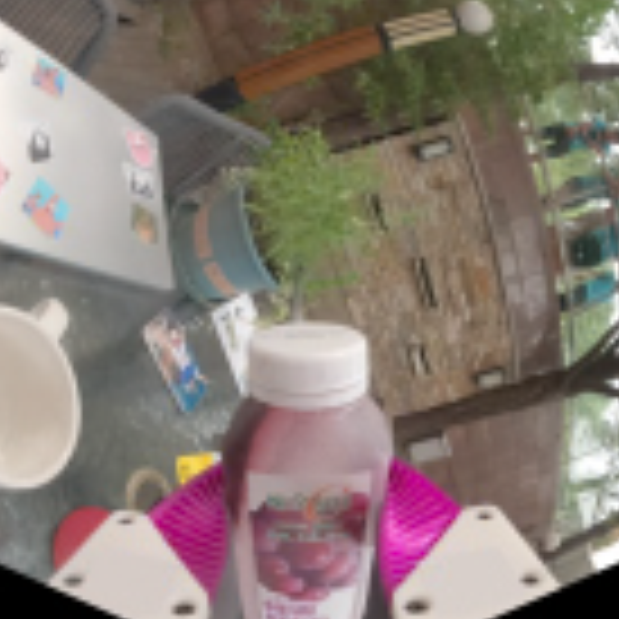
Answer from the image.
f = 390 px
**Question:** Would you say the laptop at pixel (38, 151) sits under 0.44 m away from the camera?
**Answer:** yes

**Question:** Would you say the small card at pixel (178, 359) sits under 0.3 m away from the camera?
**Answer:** no

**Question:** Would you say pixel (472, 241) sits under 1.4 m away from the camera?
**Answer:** no

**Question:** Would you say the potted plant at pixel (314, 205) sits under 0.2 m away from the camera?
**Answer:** no

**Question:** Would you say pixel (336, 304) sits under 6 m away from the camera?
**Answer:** yes

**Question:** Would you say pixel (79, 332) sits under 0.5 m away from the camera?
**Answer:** yes

